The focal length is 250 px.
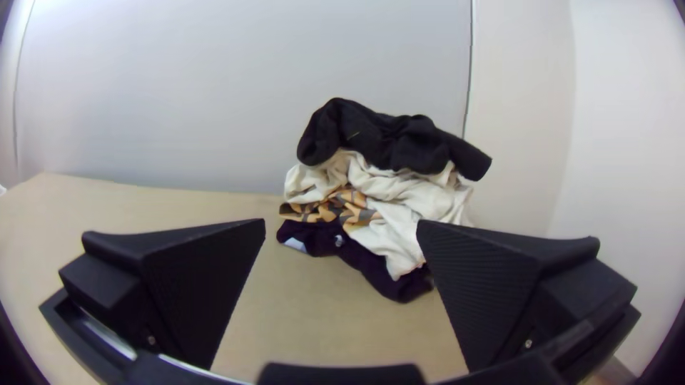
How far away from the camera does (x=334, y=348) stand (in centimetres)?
18.5

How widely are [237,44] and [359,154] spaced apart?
0.433 metres

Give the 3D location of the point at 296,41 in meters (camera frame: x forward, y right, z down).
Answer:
(0.541, -0.114, -0.299)

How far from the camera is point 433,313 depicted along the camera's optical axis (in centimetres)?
23.5

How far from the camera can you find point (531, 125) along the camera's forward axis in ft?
2.556

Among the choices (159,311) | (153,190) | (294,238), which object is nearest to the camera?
(159,311)

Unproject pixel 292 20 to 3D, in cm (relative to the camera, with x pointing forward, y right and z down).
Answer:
(52.5, -12.5, -35.6)

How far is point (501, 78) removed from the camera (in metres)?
0.699

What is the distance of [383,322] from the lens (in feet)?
0.732

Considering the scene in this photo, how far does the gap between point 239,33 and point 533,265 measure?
64.5cm

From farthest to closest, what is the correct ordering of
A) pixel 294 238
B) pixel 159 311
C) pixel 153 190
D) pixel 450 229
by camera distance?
pixel 153 190
pixel 294 238
pixel 450 229
pixel 159 311

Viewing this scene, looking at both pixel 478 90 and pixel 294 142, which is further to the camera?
pixel 478 90

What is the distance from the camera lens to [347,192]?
320 mm

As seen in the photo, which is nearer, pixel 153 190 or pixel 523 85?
pixel 153 190

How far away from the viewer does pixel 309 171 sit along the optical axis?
1.131ft

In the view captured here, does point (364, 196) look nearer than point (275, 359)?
No

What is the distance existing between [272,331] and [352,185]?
20.6 centimetres

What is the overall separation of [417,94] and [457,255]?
0.644 meters

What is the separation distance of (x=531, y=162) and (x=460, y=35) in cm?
62.2

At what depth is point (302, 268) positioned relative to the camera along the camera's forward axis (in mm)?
310

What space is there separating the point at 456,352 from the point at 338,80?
0.592m

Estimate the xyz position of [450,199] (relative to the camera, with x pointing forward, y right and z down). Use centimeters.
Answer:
(26.9, 12.7, 4.2)

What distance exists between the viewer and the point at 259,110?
55.8cm
